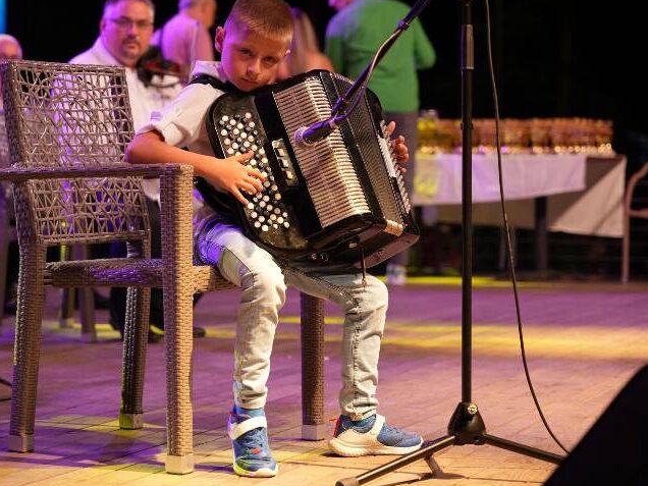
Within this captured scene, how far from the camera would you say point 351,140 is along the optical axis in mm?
5711

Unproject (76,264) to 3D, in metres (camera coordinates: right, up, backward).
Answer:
(-0.61, -0.05, -6.03)

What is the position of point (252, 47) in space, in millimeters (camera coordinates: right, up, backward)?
(-169, 460, -5718)

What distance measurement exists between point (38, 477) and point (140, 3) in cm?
500

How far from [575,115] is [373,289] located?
1440 cm

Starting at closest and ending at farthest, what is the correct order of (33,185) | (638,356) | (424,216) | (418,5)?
(418,5)
(33,185)
(638,356)
(424,216)

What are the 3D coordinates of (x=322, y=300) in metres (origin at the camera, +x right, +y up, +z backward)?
(0.00, -0.15, -6.30)

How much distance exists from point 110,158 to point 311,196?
1395 millimetres

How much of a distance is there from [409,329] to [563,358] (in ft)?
6.12

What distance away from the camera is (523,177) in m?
15.6

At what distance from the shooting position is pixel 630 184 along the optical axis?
15.5 metres

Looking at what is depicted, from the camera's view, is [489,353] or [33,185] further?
[489,353]

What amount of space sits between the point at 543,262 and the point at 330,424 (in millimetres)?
9960

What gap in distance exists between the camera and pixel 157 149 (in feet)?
18.6

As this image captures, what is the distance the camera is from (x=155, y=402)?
7.32 metres

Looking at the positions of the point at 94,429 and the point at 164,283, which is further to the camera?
the point at 94,429

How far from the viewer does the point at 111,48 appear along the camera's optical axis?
33.9ft

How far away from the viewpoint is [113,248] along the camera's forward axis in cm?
1054

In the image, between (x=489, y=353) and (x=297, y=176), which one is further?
(x=489, y=353)

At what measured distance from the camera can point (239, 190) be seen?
18.2ft

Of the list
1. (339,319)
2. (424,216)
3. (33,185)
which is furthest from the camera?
(424,216)

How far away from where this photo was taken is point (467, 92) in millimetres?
5363

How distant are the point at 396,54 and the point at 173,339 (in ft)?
30.2
